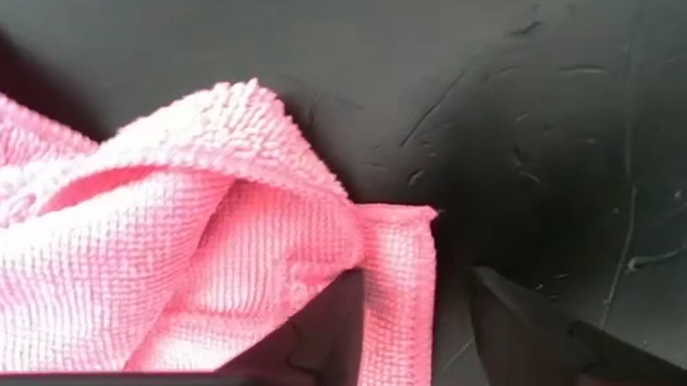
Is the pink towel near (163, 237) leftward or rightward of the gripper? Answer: left
